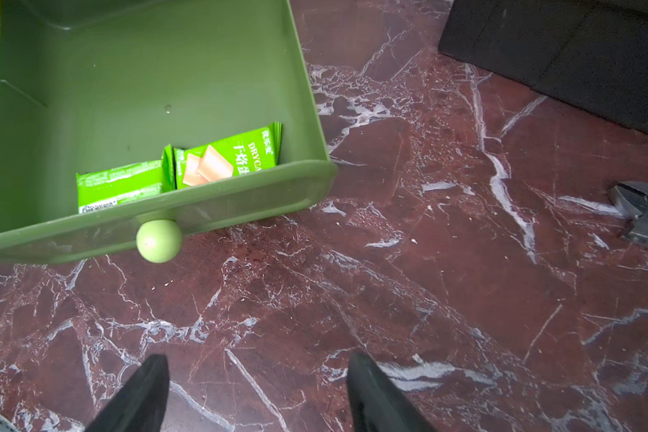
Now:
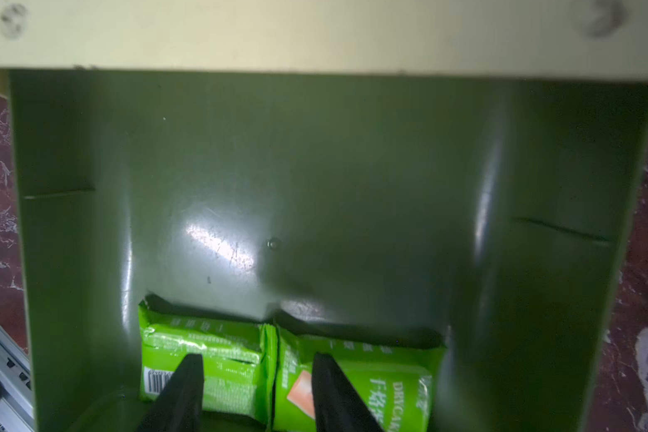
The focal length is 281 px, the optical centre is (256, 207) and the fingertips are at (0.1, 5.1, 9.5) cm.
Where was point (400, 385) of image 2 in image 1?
[253, 144]
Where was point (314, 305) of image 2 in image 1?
[198, 134]
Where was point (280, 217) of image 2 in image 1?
[170, 94]
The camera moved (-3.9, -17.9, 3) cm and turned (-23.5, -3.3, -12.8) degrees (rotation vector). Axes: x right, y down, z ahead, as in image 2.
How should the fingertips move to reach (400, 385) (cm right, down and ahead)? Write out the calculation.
Same point in image 1: (253, 144)
Lens distortion: small
Corrected for the turn = (253, 144) rotated by (23.5, 3.3, 12.8) degrees = (302, 6)
Shift in y = 6 - 385 = -379 px
Pixels from centre = 6 - 207 = -201 px
Depth = (focal length * move down - pixels from centre * move ahead) / shift = (281 * (-17.9) - (-201) * 3) / (-379) = (-5029.9 - (-603)) / (-379) = -4426.9 / (-379) = 11.7 cm
Right of the camera ~ 6.0 cm
Down from the camera ~ 6.9 cm
From the fingertips = (right, down, depth) - fingertips = (6.0, 6.9, 11.7) - (0.1, 5.1, 9.5) = (5.9, 1.8, 2.2) cm
If I closed now, would that point be between the fingertips? no
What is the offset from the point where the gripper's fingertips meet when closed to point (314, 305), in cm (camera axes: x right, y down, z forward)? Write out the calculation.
Same point in image 1: (198, 134)
Lens distortion: small
Corrected for the turn = (198, 134) rotated by (23.5, 3.3, 12.8) degrees = (240, -24)
Shift in y = -24 - 305 = -329 px
Pixels from centre = -24 - 207 = -231 px
Depth = (focal length * move down - pixels from centre * move ahead) / shift = (281 * (-17.9) - (-231) * 3) / (-329) = (-5029.9 - (-693)) / (-329) = -4336.9 / (-329) = 13.2 cm
Right of the camera ~ 2.7 cm
Down from the camera ~ 4.3 cm
From the fingertips = (right, down, depth) - fingertips = (2.7, 4.3, 13.2) - (0.1, 5.1, 9.5) = (2.6, -0.8, 3.7) cm
If I closed now, would that point be between the fingertips? no
